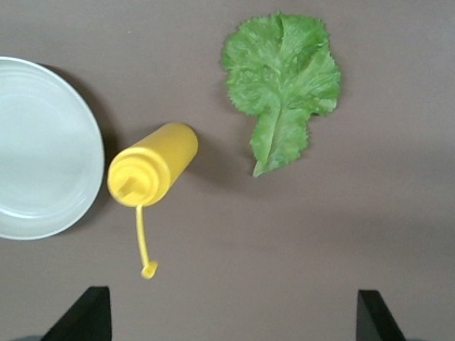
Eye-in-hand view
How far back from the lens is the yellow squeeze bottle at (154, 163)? 31.6 cm.
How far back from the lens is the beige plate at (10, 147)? 45.6 cm.
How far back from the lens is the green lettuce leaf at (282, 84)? 42.3 cm.
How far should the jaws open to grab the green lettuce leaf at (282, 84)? I'd put it at 10.8 cm.
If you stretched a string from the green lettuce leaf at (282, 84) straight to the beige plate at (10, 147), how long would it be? approx 30.4 cm
